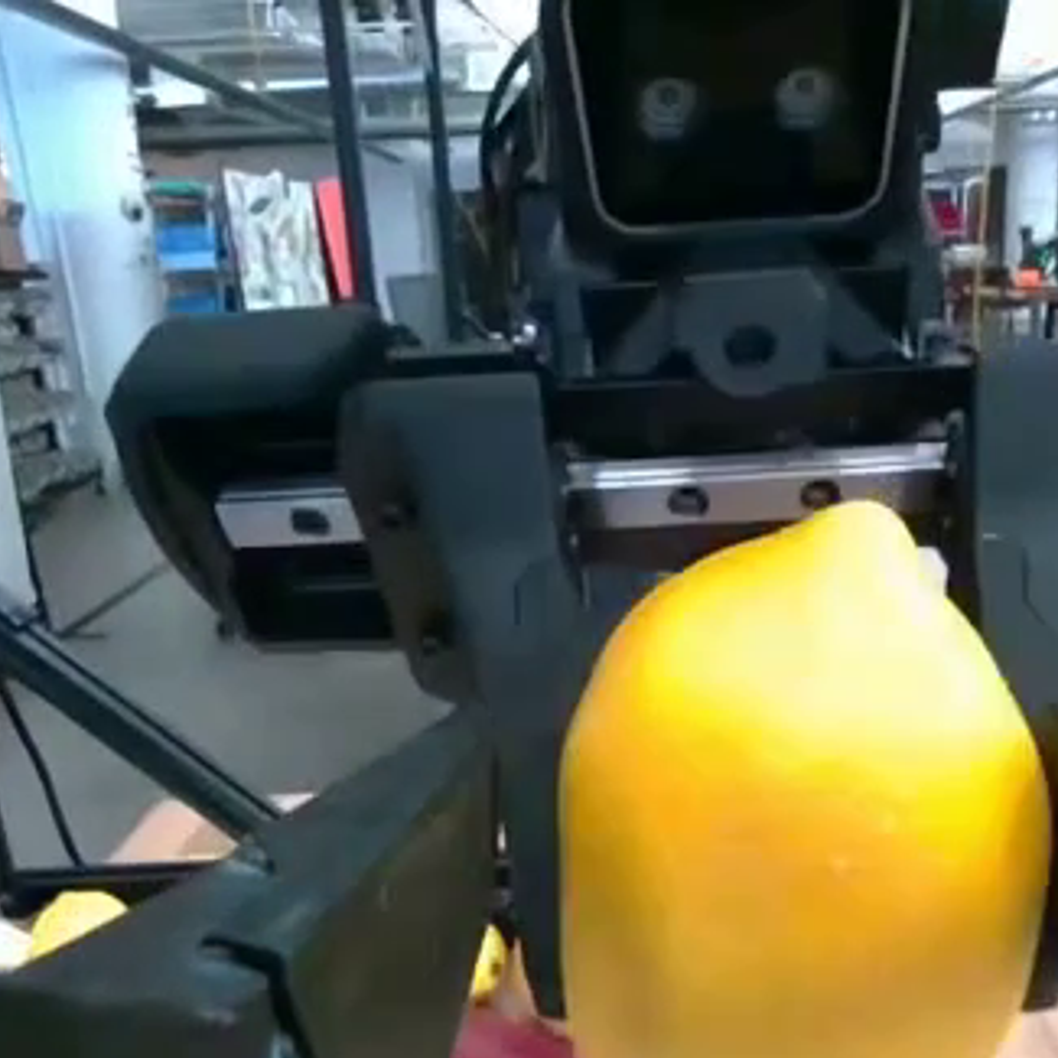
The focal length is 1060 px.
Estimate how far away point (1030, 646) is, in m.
0.134
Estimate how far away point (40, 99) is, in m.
4.483
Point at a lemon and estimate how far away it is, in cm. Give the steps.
Position in the image: (805, 828)
Edges: (561, 836), (1049, 836)
Size in pixels = 1049 - 561 = 488 px
Physical size ≈ 4.9 cm
Depth = focal length × physical size / size in pixels = 1060 × 4.9 / 488 = 10.6 cm
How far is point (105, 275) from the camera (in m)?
4.689
